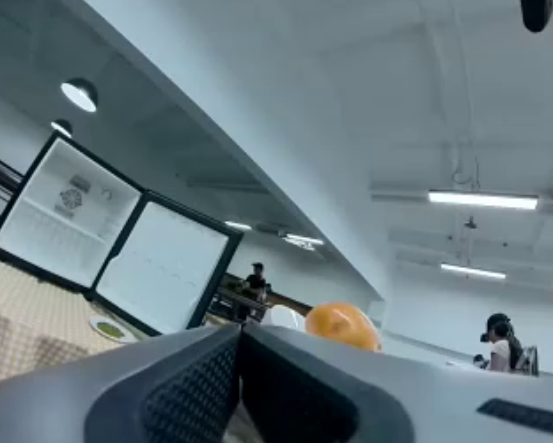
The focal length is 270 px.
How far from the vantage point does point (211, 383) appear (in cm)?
8.8

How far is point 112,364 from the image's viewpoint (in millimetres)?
67

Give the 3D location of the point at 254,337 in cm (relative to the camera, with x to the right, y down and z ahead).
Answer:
(-0.8, 4.6, 10.2)

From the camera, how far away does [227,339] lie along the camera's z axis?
9.9cm

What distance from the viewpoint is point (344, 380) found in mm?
70

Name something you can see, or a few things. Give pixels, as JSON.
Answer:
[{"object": "fridge", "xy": [70, 209]}]

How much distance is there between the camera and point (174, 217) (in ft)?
2.024

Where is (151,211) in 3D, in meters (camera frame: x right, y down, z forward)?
(-0.306, -0.020, 0.612)

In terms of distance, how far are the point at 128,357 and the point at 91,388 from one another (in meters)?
0.019

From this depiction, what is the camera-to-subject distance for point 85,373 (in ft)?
0.195

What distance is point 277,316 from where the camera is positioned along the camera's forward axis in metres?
0.326

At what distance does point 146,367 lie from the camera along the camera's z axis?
6.9 centimetres
